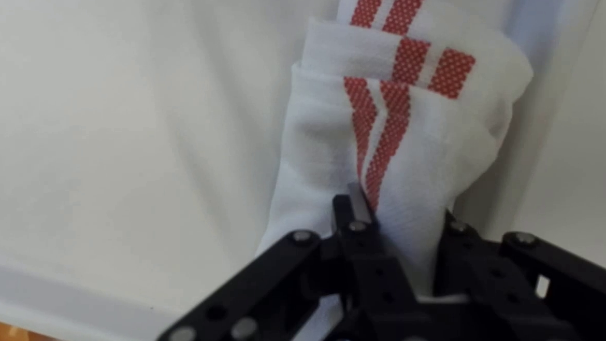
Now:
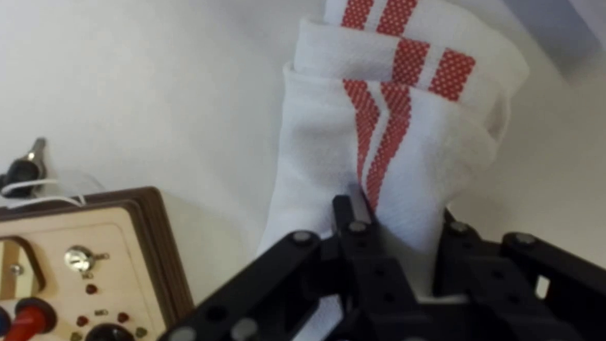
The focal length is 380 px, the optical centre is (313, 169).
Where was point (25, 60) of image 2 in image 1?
out of view
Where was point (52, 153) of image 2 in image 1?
out of view
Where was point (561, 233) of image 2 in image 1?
[202, 103]
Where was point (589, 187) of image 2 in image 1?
[234, 62]
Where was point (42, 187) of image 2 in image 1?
out of view
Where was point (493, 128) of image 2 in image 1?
moved
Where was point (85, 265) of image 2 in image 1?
out of view
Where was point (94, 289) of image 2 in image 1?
out of view
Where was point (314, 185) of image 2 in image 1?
moved
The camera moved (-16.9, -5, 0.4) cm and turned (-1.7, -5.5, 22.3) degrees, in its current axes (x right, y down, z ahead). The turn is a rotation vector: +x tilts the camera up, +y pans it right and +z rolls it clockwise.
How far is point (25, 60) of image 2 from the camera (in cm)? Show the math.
Match in image 1: out of view, so can't triangulate
Depth ~ 19.3 cm
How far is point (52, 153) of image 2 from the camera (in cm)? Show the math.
Match in image 1: out of view, so can't triangulate
Depth ~ 20.6 cm
